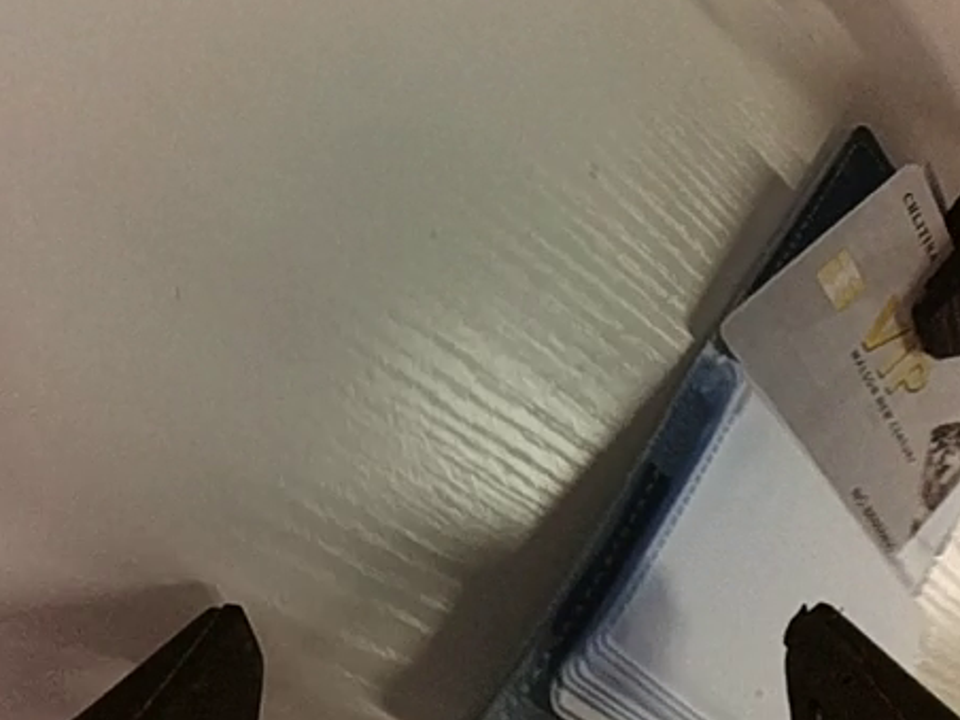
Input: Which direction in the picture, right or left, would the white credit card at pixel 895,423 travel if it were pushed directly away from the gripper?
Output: right
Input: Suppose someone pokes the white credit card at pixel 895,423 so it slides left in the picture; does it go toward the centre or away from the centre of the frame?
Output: toward the centre
